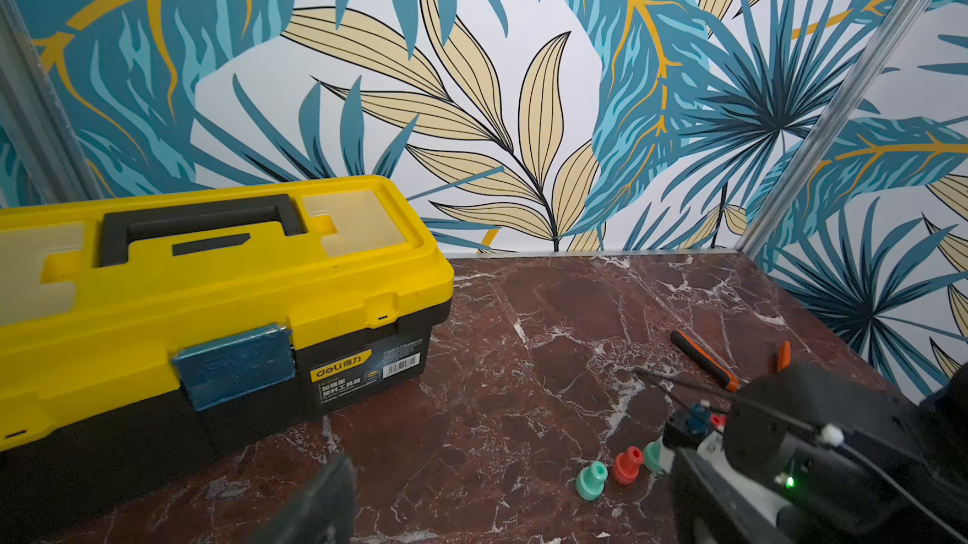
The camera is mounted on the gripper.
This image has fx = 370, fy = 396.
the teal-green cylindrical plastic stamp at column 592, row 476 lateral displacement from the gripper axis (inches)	right: 3.1
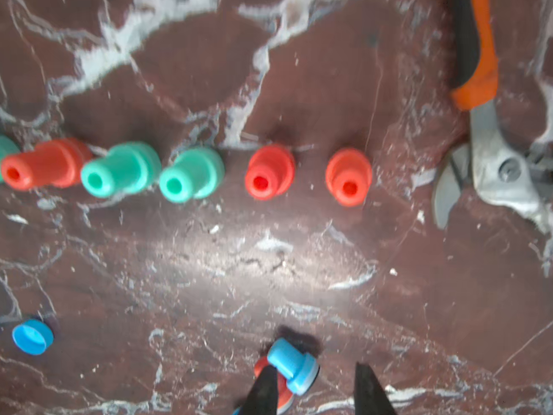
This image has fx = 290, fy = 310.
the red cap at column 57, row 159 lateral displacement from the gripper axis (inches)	left: 5.8
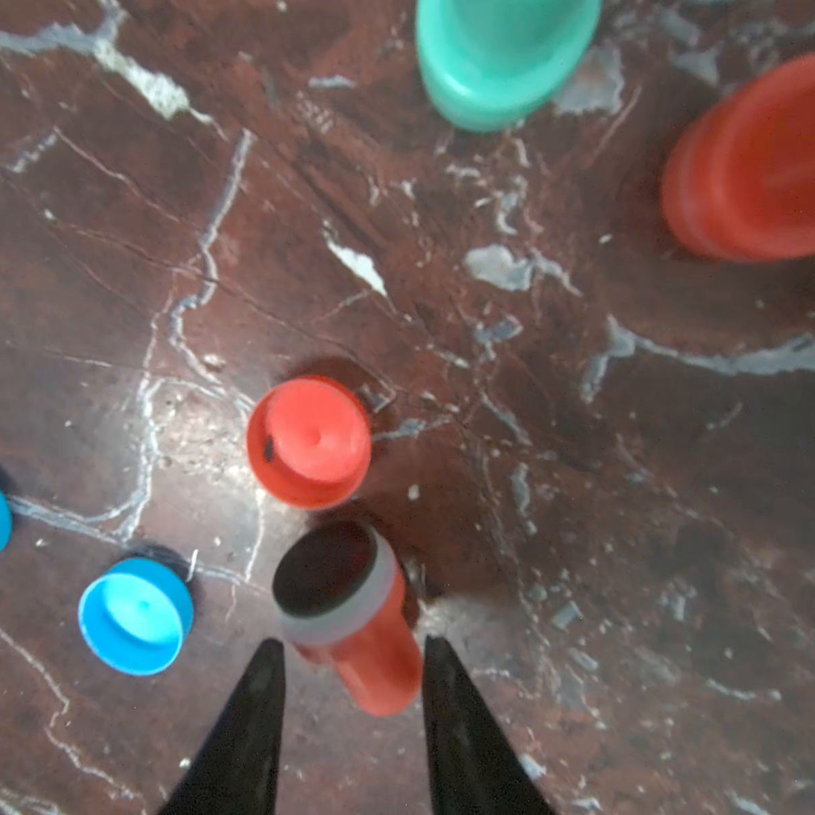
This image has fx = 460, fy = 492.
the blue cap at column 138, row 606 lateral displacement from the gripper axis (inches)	left: 2.2
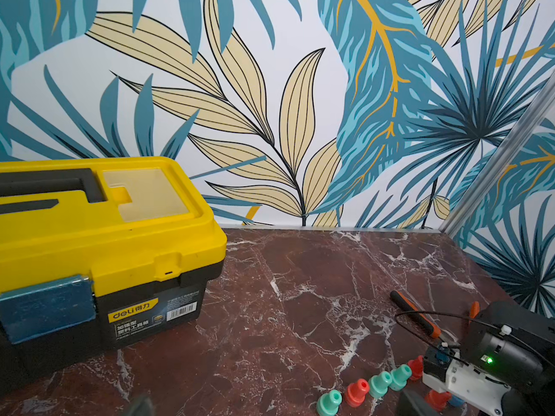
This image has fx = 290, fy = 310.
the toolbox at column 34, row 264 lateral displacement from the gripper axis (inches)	left: 7.7
